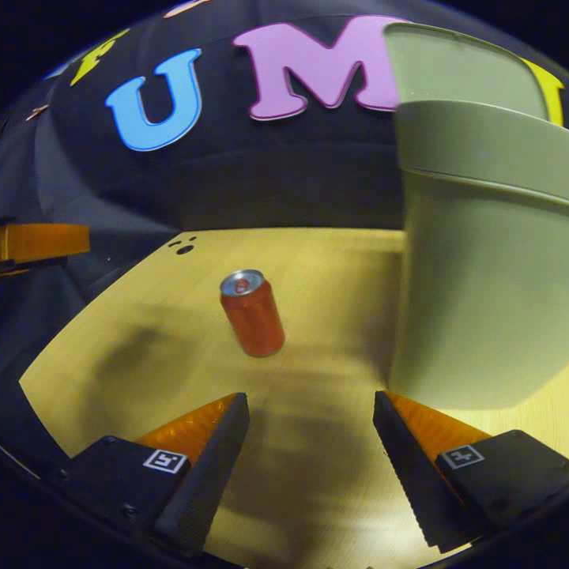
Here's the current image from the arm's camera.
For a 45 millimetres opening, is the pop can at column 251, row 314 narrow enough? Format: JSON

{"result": false}

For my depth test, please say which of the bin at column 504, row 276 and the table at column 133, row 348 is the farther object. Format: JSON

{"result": "table"}

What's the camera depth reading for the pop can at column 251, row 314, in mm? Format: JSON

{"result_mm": 280}

